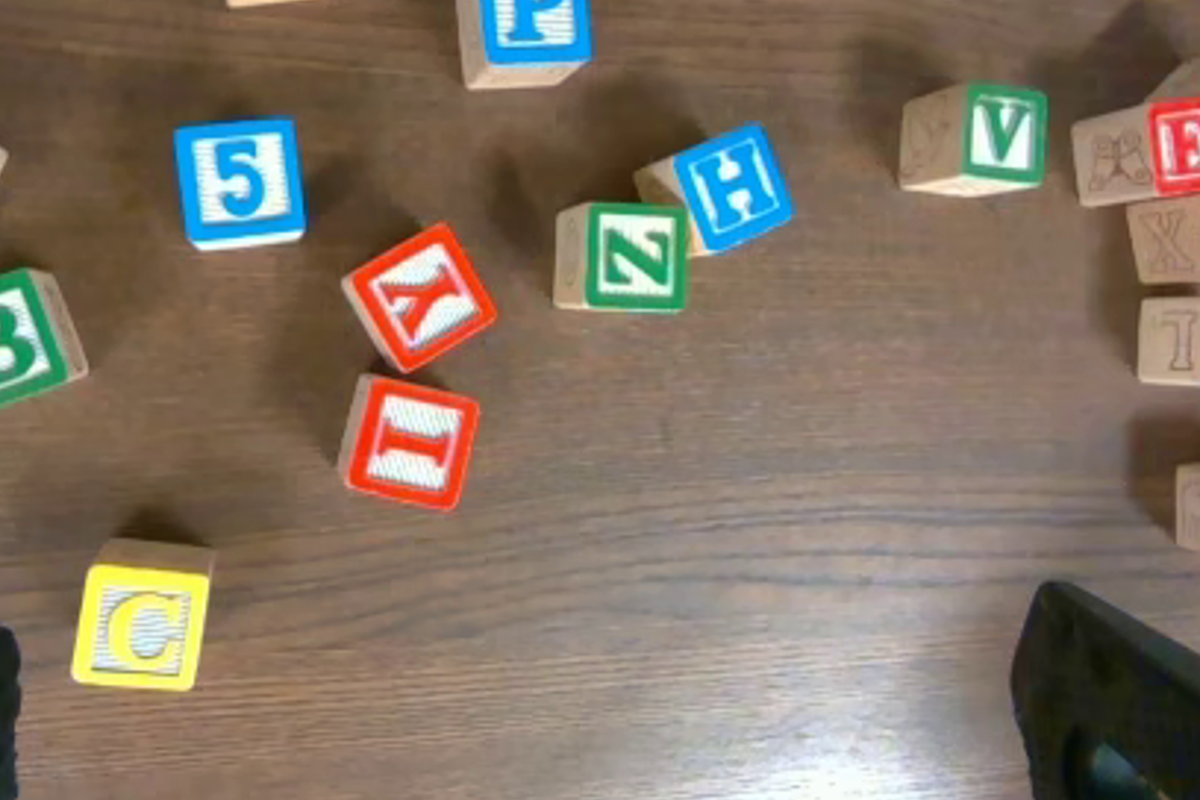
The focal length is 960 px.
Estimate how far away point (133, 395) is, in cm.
26.8
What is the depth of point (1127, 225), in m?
0.34
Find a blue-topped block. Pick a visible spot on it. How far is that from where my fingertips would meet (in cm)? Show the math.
Where the fingertips would meet: at (476, 660), depth: about 9.5 cm
Blue-topped block: at (239, 157), depth: about 24.5 cm
Forward = object depth - fingertip depth = 24.5 - 9.5 = 15.0 cm
Right of the fingertips: about -6.2 cm
Down from the fingertips: about -7.6 cm
Distance = sqrt(forward^2 + right^2 + down^2) = sqrt(15.0^2 + (-6.2)^2 + (-7.6)^2) = 17.9 cm
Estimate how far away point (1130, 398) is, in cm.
34.3
